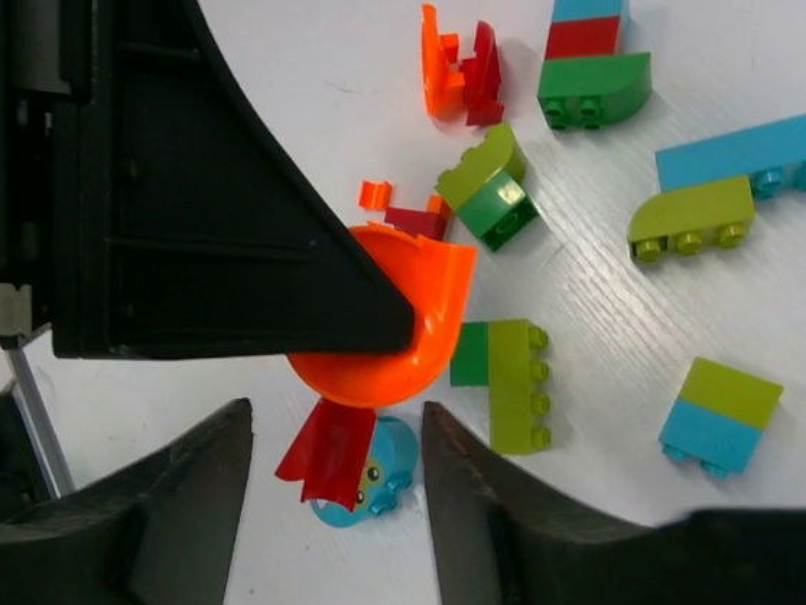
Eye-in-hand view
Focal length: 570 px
Distance from the claw tips to the small green brick @ <746, 397> is estimated at 17.4 cm.
The off-center distance of the lime-and-green brick @ <519, 405> from the gripper centerline is 8.1 cm right.
